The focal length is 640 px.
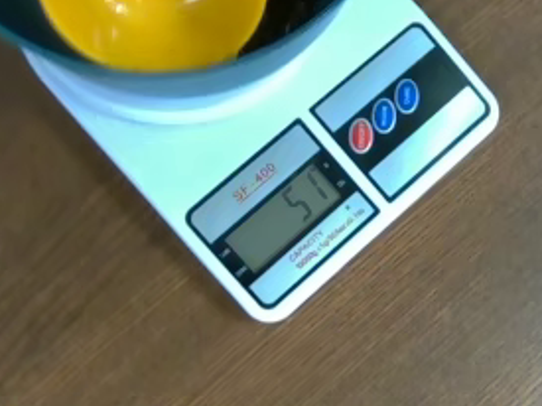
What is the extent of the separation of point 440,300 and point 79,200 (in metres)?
0.176

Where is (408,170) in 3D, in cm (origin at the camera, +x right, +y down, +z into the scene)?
(6.4, -1.5, 29.2)

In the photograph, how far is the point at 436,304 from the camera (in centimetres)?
29.4

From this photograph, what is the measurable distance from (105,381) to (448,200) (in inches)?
7.10

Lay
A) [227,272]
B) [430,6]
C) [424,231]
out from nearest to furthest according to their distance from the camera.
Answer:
[227,272] < [424,231] < [430,6]

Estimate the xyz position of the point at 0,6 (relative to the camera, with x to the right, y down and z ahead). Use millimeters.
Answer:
(-94, -69, 241)

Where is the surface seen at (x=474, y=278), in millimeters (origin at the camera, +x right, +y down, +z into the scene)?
(97, 36, 296)

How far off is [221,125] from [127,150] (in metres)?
0.043

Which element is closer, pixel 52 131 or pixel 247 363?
pixel 247 363

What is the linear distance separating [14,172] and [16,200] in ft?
0.044

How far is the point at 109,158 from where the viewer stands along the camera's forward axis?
0.314 meters

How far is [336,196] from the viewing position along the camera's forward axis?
0.947 ft

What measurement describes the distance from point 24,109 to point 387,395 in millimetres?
218

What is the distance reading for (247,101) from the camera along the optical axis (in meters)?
0.286

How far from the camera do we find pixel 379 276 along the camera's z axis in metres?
0.298

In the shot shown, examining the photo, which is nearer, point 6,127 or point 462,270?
point 462,270

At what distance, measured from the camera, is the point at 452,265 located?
29.8 cm

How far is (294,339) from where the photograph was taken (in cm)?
29.3

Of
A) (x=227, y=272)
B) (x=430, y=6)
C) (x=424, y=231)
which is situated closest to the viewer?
(x=227, y=272)

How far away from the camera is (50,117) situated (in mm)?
320

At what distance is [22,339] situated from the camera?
296mm

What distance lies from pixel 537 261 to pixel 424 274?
0.056 meters
